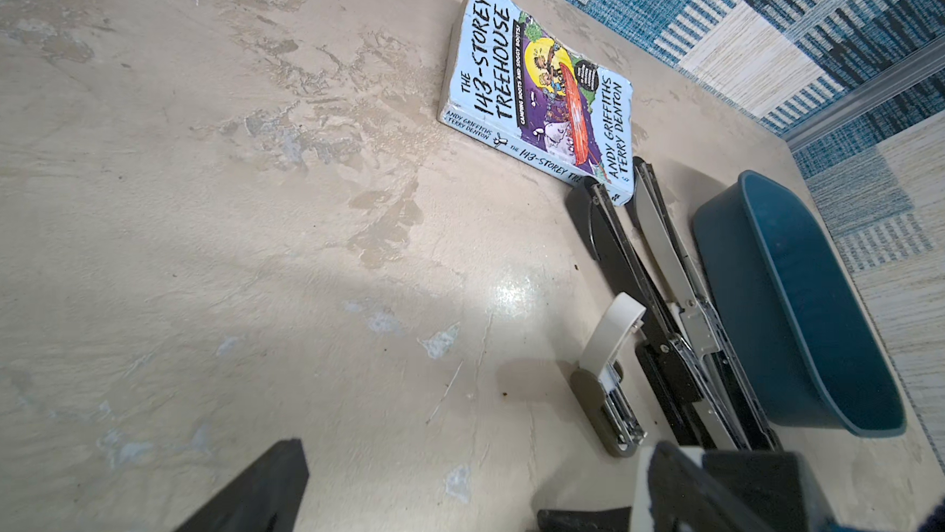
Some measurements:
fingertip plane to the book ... 283 mm
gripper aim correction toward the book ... right 56 mm and up 59 mm
